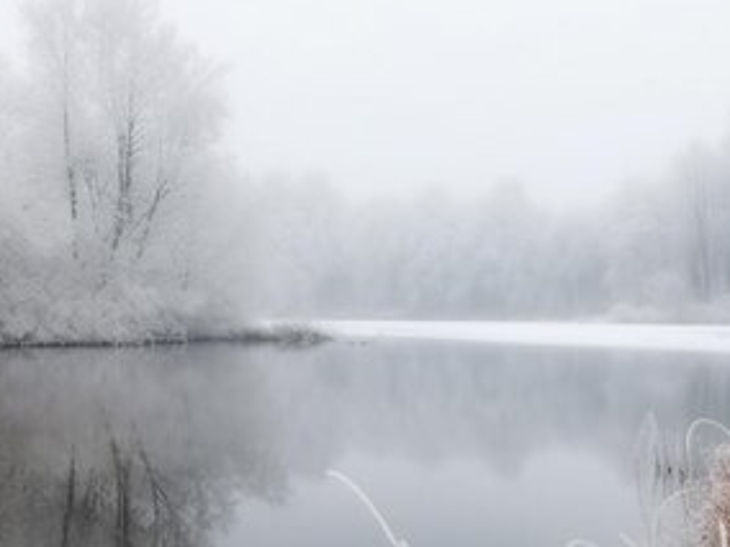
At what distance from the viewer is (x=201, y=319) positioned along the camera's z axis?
34.1m

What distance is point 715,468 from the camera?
292 inches

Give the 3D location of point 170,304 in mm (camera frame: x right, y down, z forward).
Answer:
(-6895, 1102, 32613)

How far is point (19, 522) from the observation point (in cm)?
649

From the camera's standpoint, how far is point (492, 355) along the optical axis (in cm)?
2767

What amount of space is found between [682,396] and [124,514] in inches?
434

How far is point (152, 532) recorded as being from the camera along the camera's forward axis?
651 cm

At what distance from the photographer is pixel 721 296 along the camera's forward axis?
52146 millimetres

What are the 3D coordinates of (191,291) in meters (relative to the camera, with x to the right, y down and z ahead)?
(-6.24, 0.65, 33.08)

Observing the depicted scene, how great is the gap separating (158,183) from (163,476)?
1036 inches

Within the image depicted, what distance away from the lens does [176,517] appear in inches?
276

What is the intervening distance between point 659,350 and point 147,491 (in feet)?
76.8

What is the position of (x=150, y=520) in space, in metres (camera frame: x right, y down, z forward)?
(-1.60, 1.84, 6.82)

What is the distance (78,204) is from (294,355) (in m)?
11.3

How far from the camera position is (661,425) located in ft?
40.7

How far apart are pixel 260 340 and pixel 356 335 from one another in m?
6.90

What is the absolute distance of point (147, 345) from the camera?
31.3 m
